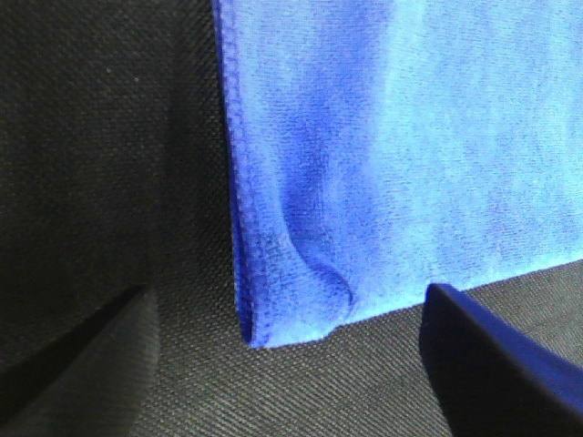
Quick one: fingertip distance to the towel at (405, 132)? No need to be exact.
approximately 8 cm
